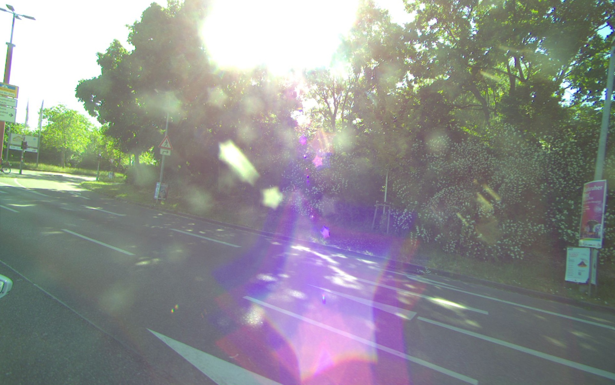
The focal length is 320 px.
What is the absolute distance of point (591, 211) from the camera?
791 cm

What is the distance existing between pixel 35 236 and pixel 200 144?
12354mm

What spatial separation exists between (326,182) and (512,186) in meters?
8.23

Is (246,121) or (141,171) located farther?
(141,171)

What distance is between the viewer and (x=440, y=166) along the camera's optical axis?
1381 centimetres

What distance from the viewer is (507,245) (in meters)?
10.6

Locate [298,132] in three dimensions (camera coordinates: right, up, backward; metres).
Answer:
(-0.69, 4.29, -20.76)

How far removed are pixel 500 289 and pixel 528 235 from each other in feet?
14.7

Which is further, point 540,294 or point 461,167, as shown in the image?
point 461,167

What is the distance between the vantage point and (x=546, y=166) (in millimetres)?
11671

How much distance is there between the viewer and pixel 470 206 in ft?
37.4

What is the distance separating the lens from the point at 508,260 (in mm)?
10783

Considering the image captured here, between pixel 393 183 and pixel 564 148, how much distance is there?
702cm

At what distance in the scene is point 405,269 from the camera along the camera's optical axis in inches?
366

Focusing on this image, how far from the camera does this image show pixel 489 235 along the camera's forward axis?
11.5 metres

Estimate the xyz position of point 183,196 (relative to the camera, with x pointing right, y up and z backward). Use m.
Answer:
(-8.20, 0.31, -20.58)

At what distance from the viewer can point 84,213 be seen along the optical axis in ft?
36.2

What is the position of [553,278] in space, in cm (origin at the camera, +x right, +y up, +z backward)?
(699, -214, -905)

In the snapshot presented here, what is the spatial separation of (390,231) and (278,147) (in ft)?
28.7

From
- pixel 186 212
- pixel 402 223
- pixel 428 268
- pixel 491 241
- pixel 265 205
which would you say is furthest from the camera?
pixel 265 205

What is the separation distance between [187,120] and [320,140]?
8.07 metres

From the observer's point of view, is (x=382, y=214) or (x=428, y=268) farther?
(x=382, y=214)

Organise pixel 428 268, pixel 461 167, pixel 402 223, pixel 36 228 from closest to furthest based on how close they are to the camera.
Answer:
pixel 36 228 < pixel 428 268 < pixel 402 223 < pixel 461 167
